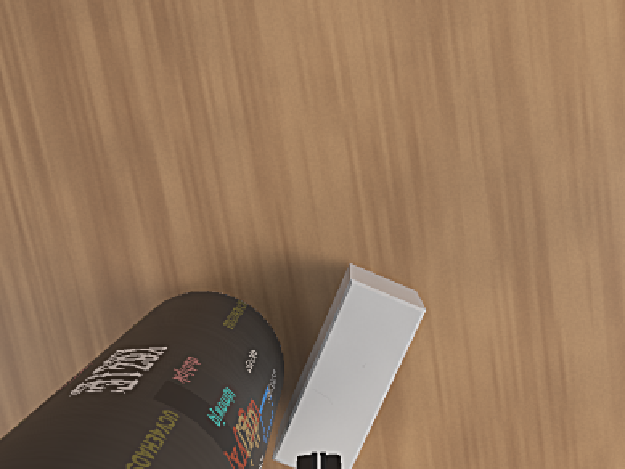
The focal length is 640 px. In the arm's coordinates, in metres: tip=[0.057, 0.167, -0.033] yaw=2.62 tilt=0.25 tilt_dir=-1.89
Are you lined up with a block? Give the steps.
Block: pixel (349, 370)
Going straight down, the gripper lands at: (323, 403)
Error right in the image ≈ 0.008 m
Error up in the image ≈ 0.010 m
Image right, in the arm's axes = (cos(yaw), sin(yaw)) = (cos(2.62), sin(2.62)) = (-0.867, 0.498)
Image up, in the arm's axes = (-sin(yaw), cos(yaw)) = (-0.498, -0.867)
Move = error right × image right + error up × image up = 0.008 × (-0.867, 0.498) + 0.010 × (-0.498, -0.867) = (-0.012, -0.005) m
Goal = tip + move = (0.057, 0.167) + (-0.012, -0.005) = (0.045, 0.162) m
Distance to move = √((-0.012)² + (-0.005)²) = 0.013 m
Lined up (within 0.02 m)? 0.013 < 0.02, so yes
